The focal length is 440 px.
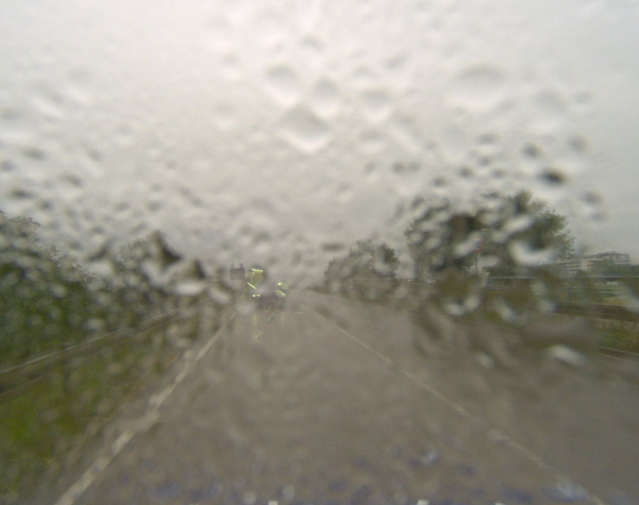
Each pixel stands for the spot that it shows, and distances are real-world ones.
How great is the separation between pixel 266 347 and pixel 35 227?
24.9ft

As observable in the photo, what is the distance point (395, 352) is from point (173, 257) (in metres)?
21.5

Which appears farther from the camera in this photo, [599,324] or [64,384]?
[599,324]

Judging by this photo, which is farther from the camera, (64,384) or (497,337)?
(497,337)

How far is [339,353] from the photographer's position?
9528 mm

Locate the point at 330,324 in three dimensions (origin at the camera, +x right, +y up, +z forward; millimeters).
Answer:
(310, -2497, 15282)

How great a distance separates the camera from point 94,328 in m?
10.7

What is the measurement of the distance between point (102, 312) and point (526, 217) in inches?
820

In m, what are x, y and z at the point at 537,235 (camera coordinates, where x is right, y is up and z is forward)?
(10.22, 0.72, 22.40)

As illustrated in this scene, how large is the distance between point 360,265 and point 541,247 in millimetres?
42156

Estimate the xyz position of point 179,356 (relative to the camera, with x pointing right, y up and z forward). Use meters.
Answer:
(-3.04, -2.24, 9.14)

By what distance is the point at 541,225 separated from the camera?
24.1m

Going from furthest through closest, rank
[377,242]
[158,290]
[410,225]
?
[377,242] > [410,225] > [158,290]

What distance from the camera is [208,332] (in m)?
13.3

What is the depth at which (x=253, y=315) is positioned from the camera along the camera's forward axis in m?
19.1

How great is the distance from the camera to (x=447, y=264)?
33.6m

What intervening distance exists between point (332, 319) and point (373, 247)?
113ft

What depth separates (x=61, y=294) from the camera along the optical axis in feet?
36.2

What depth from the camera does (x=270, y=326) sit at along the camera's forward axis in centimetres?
1461

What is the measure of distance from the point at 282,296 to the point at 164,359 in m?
15.7

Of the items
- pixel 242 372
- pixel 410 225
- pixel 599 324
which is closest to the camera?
pixel 242 372

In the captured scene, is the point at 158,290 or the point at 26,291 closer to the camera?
the point at 26,291

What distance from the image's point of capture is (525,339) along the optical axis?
1110cm
